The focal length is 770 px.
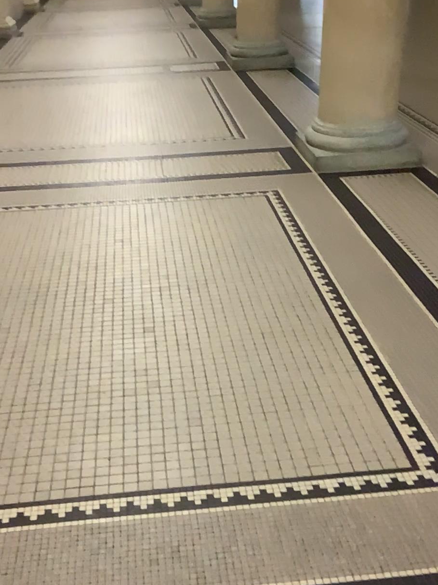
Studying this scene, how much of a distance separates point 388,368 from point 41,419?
50.2 inches

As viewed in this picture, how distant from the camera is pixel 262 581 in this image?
1937 mm

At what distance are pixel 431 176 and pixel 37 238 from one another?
2533mm

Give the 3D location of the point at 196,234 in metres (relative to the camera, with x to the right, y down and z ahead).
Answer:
(-0.12, -0.31, 4.16)

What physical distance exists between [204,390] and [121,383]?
12.4 inches

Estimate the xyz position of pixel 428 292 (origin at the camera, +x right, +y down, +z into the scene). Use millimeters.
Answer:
(928, 1, 3425)

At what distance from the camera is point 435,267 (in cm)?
368

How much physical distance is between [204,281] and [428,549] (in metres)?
1.86

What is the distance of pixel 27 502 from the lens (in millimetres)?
2233

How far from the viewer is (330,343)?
10.0 feet

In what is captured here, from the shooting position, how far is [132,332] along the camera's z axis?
10.4ft

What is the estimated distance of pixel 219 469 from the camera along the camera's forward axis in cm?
236

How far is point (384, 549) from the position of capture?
6.65ft

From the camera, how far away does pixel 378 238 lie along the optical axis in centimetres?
404

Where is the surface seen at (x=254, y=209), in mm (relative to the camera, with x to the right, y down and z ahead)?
(209, -485, 4500)

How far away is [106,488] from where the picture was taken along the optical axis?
7.50 ft
